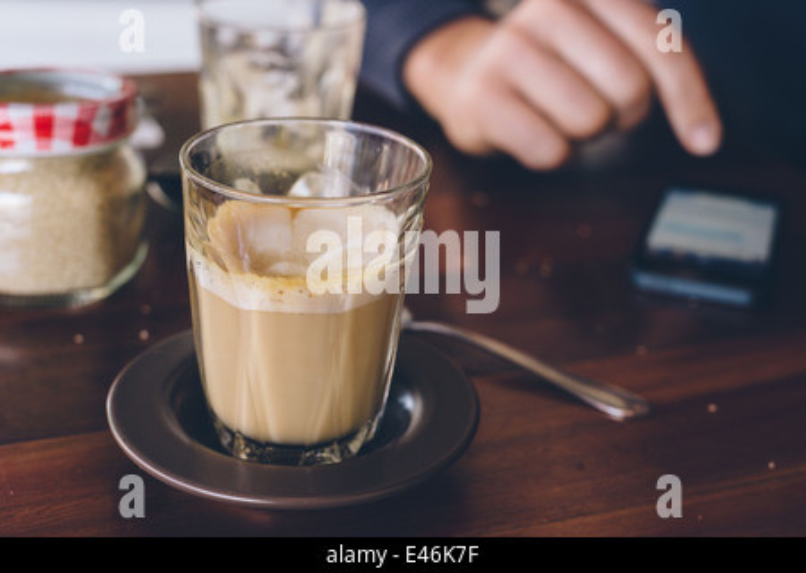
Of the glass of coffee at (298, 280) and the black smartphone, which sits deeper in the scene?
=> The black smartphone.
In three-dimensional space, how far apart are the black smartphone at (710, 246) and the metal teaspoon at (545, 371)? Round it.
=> 6 inches.
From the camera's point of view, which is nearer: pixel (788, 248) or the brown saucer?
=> The brown saucer.
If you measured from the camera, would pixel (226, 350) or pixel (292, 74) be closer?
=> Pixel (226, 350).
